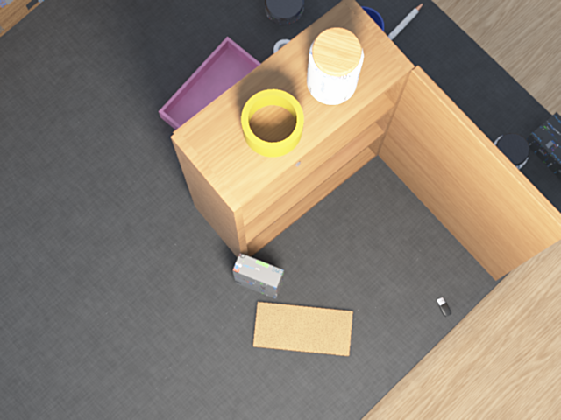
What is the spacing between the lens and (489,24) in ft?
9.472

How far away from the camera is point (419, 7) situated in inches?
86.86

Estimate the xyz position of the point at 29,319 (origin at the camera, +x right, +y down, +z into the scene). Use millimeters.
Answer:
(-510, 223, 2068)

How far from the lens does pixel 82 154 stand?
2141 mm

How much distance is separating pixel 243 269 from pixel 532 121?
2.362 feet

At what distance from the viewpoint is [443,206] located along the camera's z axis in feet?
6.613

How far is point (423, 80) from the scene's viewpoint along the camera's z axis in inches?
64.12

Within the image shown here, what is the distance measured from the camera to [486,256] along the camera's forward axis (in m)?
2.022

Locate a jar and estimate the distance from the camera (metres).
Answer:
(334,65), 1.486 metres

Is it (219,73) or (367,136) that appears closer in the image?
(367,136)

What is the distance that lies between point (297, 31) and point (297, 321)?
24.77 inches

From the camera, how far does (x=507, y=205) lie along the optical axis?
171.4 cm

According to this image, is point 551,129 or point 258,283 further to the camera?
point 551,129

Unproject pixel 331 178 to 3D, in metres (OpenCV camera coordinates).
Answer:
(0.107, -0.065, 2.119)

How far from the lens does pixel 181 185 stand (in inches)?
83.83

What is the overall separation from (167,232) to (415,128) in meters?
0.586

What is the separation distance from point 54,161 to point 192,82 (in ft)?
1.093

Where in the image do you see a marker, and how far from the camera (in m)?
[404, 22], 2.196 m

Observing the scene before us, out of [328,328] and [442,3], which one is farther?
[442,3]
